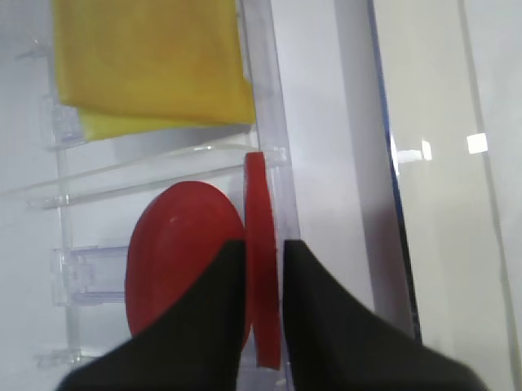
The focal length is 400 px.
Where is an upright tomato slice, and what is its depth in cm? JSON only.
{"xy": [263, 244], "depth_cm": 11.4}
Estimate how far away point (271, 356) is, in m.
0.112
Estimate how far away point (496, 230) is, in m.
0.159
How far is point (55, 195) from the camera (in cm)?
28.9
